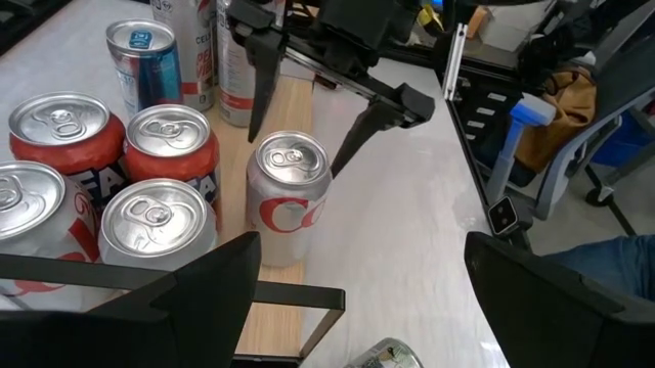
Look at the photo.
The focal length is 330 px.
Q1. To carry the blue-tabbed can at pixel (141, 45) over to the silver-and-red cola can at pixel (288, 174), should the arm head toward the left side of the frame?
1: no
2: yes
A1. 1

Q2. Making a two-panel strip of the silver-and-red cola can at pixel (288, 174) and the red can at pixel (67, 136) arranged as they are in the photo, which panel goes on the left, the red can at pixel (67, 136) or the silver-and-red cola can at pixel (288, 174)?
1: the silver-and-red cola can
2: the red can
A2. 2

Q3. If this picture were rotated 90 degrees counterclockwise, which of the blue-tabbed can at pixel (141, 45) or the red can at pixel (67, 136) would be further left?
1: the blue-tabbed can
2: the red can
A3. 1

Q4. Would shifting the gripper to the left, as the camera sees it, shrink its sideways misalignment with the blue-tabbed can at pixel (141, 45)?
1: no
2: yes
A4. 2

